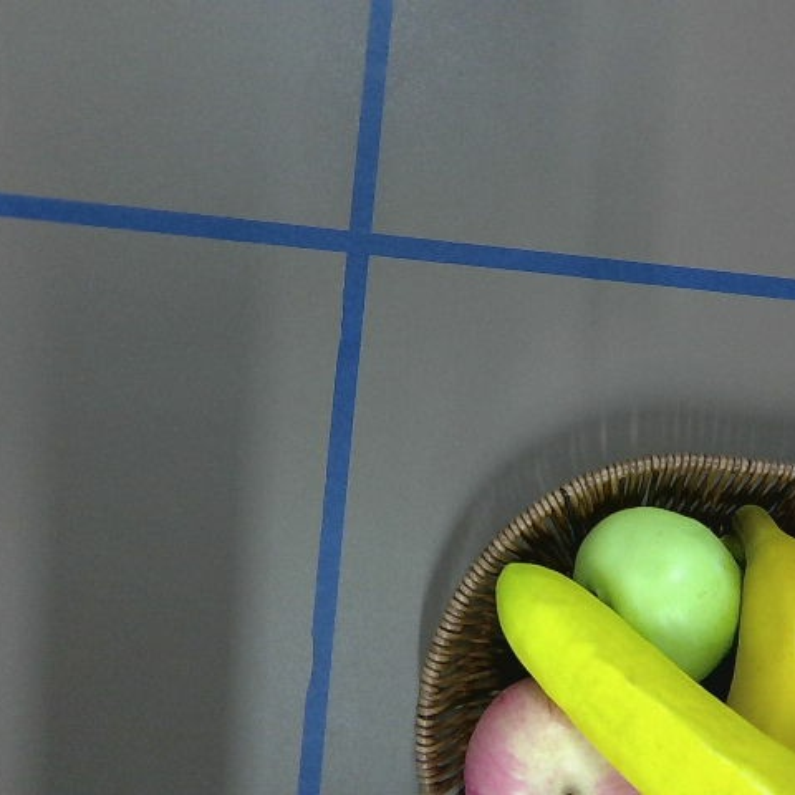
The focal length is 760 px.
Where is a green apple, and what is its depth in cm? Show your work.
Location: (668, 583)
Opposite edges: (602, 521), (736, 632)
Size in the image = √((736 - 602)² + (632 - 521)²) = 174 px
True size ≈ 6.5 cm
Depth = focal length × true size / size in the image = 760 × 6.5 / 174 = 28.4 cm
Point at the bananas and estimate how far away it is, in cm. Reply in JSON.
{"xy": [651, 698], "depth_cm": 25.8}
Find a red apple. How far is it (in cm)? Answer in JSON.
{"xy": [524, 751], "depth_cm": 28.4}
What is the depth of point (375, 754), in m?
0.355
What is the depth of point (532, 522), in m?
0.323
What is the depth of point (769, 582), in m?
0.288
